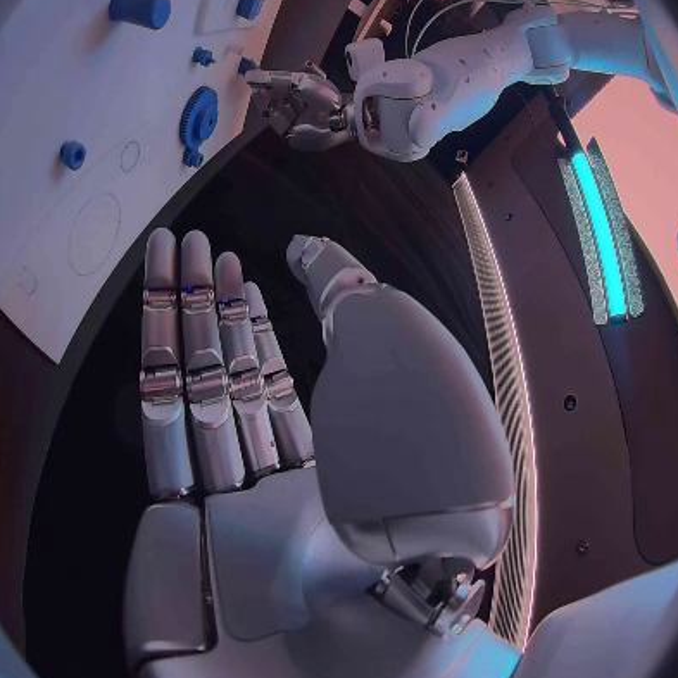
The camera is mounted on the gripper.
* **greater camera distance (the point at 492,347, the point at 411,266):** the point at 492,347
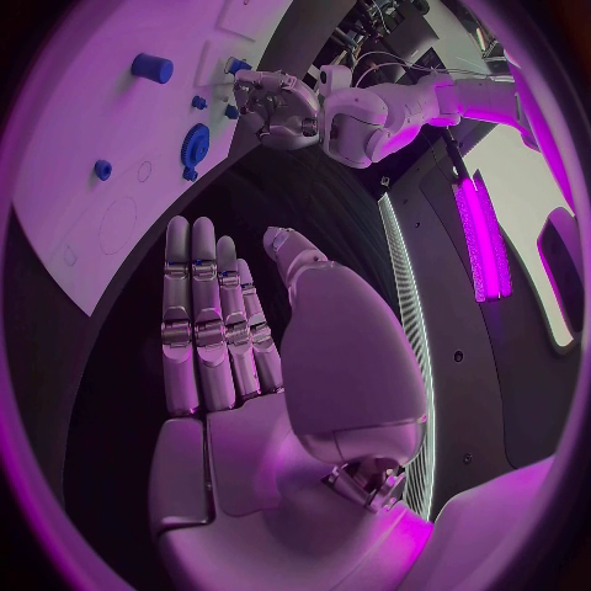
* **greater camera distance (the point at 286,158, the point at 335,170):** the point at 335,170
